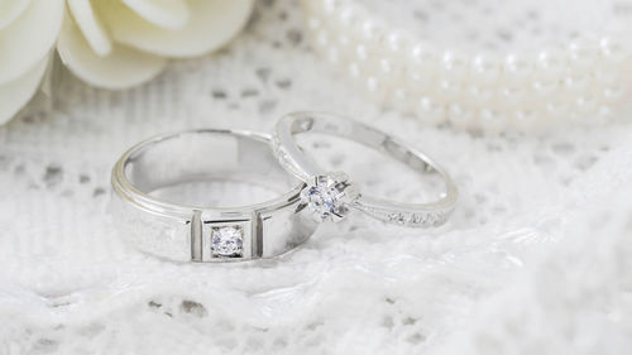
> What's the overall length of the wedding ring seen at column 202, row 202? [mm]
21 mm
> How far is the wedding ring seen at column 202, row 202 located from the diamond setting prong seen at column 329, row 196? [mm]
18 mm
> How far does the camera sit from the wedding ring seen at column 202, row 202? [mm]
149 mm
